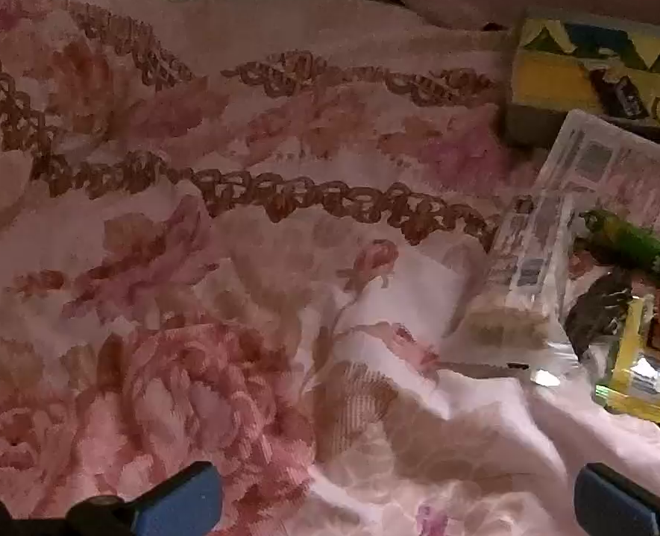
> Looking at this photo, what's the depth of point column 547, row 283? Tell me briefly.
About 24.8 centimeters.
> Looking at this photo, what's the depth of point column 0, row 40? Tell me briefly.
About 44.3 centimeters.
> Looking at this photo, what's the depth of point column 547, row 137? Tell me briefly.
About 39.3 centimeters.
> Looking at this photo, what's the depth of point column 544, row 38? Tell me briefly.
About 54.9 centimeters.
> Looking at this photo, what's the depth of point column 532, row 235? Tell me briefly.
About 28.6 centimeters.
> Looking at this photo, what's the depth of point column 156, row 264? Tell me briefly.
About 34.7 centimeters.
